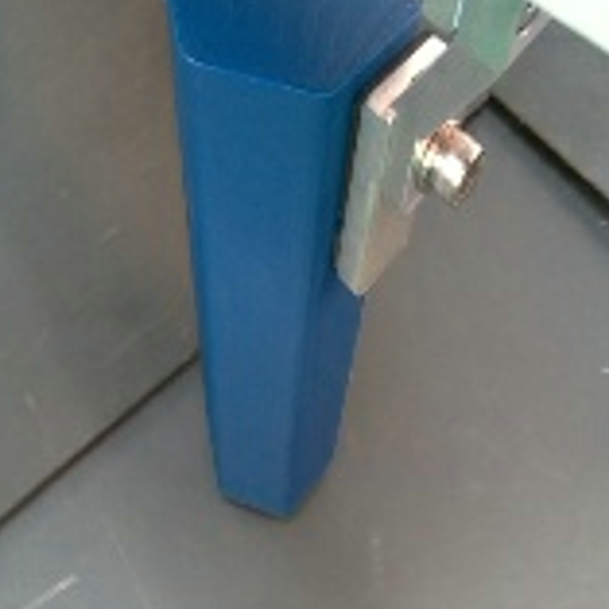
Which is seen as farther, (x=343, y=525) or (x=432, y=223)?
(x=432, y=223)

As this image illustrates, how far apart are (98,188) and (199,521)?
4.01 inches

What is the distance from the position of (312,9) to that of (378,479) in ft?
0.513

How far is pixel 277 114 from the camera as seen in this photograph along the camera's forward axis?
11.8 centimetres

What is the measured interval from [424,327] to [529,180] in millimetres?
92

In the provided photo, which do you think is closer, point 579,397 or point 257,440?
point 257,440

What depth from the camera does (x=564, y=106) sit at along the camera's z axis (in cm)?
31.5

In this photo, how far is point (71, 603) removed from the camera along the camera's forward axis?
21.2cm

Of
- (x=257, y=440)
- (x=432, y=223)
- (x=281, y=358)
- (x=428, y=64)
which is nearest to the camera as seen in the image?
(x=428, y=64)

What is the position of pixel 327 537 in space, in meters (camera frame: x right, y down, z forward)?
(0.008, 0.066, 0.231)

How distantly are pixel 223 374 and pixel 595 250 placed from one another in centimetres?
21.0

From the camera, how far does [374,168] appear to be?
119 mm

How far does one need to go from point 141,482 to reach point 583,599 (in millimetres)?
167

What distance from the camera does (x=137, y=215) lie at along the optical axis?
230 millimetres

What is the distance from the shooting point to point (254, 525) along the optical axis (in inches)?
9.06

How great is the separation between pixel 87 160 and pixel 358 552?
0.488 feet

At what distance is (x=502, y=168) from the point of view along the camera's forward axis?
0.320 m

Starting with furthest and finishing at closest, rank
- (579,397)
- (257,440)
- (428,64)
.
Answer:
1. (579,397)
2. (257,440)
3. (428,64)

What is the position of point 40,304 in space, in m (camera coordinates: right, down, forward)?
(-0.096, 0.000, 0.214)

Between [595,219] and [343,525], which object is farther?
[595,219]

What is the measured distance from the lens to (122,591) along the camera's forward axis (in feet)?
0.706

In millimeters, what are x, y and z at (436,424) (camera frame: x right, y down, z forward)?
(53, 37, 255)

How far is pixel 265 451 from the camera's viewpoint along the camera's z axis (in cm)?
18.7
